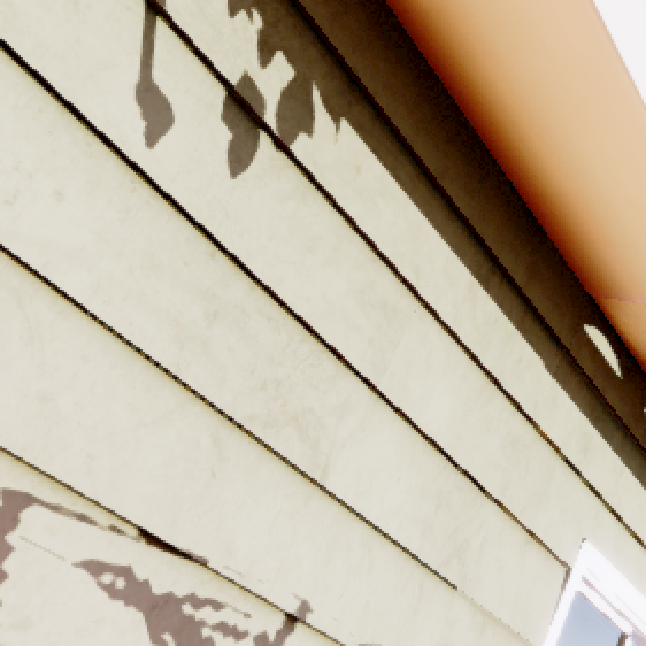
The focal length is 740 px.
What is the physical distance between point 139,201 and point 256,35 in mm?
414

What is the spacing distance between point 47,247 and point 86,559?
0.57 metres

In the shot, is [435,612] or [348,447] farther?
[435,612]

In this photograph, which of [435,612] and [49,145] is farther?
[435,612]

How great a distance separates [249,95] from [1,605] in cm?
98

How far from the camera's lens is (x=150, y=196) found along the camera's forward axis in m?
1.34

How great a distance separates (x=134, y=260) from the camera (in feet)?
4.39

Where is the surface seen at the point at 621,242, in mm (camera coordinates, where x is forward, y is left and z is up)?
(2015, -816, 231)

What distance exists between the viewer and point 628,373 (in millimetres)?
2622

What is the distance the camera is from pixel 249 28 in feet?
4.55

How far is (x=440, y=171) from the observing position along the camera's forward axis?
182 centimetres

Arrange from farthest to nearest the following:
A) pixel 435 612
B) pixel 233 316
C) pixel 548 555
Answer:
pixel 548 555, pixel 435 612, pixel 233 316

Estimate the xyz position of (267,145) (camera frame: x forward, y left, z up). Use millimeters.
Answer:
(1482, 114, 371)

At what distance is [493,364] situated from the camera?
6.86 ft

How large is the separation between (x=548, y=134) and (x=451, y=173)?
0.83 ft

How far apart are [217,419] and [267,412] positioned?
0.38 feet

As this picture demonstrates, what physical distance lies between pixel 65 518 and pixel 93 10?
884 mm

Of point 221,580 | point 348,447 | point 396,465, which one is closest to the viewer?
point 221,580

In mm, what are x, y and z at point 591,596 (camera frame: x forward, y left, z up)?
(2715, -899, -878)

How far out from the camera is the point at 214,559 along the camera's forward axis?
159 centimetres

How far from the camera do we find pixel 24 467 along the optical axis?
4.27 feet

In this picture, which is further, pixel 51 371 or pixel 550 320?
pixel 550 320

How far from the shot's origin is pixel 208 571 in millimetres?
1601
